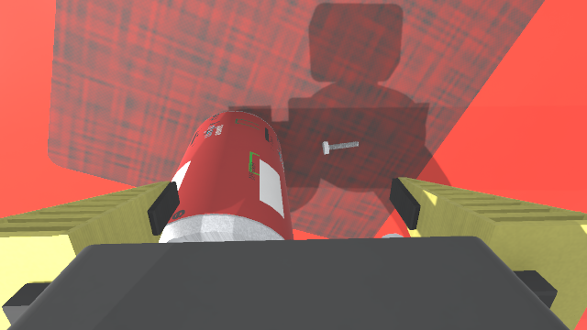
Operator: dist the bolt at column 337, row 146 to the can at column 231, row 183? Reply in plain English.
Robot: The vector from the bolt at column 337, row 146 to the can at column 231, row 183 has a length of 11.8 cm.
Operator: What's the difference between how far the bolt at column 337, row 146 is and how far the can at column 231, row 183 is from the camera? Reply in plain English.
Robot: Taking the can at column 231, row 183 as the reference, the bolt at column 337, row 146 is farther away by 9.9 cm.
Operator: What's the distance from my viewpoint to the point at column 428, row 93? Reply in plain English.
Robot: The depth of the point at column 428, row 93 is 21.6 cm.
Operator: Along the viewing direction, how far away is the point at column 96, row 52? Reply in plain English.
Robot: The point at column 96, row 52 is at a depth of 18.1 cm.
Operator: What's the range from the camera to the point at column 473, row 182? Reply in plain English.
Robot: The point at column 473, row 182 appears at a camera distance of 26.2 cm.
Operator: For this image, determine the depth of the point at column 143, row 126. Reply in plain English.
Robot: Seen from the camera, the point at column 143, row 126 lies at a depth of 20.6 cm.
Operator: So how far away from us is the point at column 12, row 150 in this picture? Reply in plain English.
Robot: The point at column 12, row 150 appears at a camera distance of 20.6 cm.
